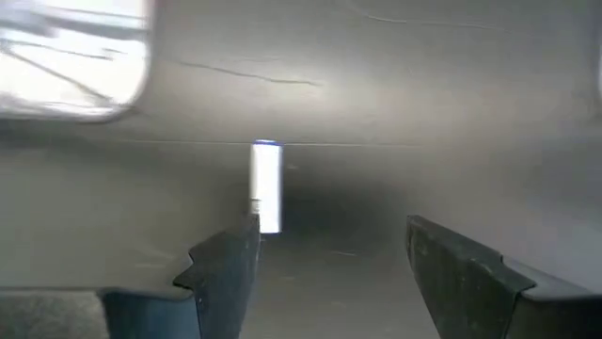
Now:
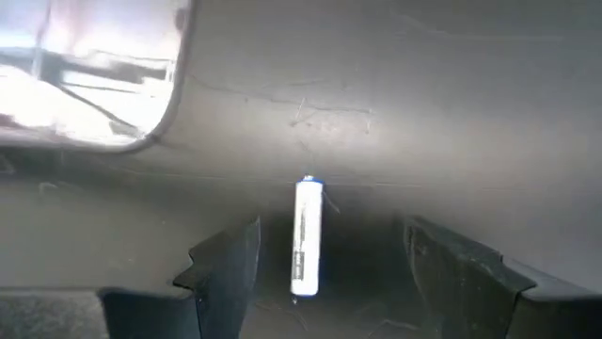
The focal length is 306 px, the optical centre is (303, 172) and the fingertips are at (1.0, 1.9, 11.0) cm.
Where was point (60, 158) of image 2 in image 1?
[37, 128]
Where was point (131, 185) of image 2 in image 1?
[108, 151]
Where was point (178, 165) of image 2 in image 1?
[153, 131]
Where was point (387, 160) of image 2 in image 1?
[333, 125]
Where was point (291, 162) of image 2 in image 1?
[252, 127]
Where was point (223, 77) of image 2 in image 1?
[191, 54]
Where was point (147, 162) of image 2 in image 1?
[123, 130]
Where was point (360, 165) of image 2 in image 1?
[311, 129]
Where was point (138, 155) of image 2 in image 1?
[116, 124]
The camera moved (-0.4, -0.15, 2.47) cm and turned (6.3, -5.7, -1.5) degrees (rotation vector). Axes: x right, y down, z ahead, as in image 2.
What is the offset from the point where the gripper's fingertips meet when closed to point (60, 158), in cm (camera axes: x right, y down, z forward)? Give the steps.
Same point in image 1: (37, 128)
Lens distortion: small
Without the rotation = (37, 128) rotated by (-6.3, 5.7, 1.5) degrees = (89, 158)
Shift in x = 89 - 60 = 29 px
Pixels from centre = 89 - 303 = -214 px
Depth = (focal length * move right - pixels from centre * move ahead) / shift = (306 * (-0.4) - (-214) * 2.47) / 29 = (-122.4 - (-528.58)) / 29 = 406.18 / 29 = 14.0 cm
Right of the camera ~ -11.3 cm
Down from the camera ~ -0.6 cm
From the fingertips = (right, down, depth) - fingertips = (-11.3, -0.6, 14.0) - (1.0, 1.9, 11.0) = (-12.3, -2.5, 3.0) cm
If I closed now, would that point be between the fingertips? no
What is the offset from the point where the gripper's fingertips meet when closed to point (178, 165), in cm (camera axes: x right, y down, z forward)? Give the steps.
Same point in image 1: (153, 131)
Lens distortion: small
Without the rotation = (153, 131) rotated by (-6.3, 5.7, 1.5) degrees = (191, 163)
Shift in x = 191 - 178 = 13 px
Pixels from centre = 191 - 303 = -112 px
Depth = (focal length * move right - pixels from centre * move ahead) / shift = (306 * (-0.4) - (-112) * 2.47) / 13 = (-122.4 - (-276.64)) / 13 = 154.24 / 13 = 11.9 cm
Right of the camera = (x - centre x) * depth / focal length = (178 - 303) * 11.9 / 306 = -4.9 cm
Down from the camera = (y - centre y) * depth / focal length = (165 - 172) * 11.9 / 306 = -0.3 cm
From the fingertips = (right, down, depth) - fingertips = (-4.9, -0.3, 11.9) - (1.0, 1.9, 11.0) = (-5.9, -2.2, 0.9) cm
If I closed now, would that point be between the fingertips? no
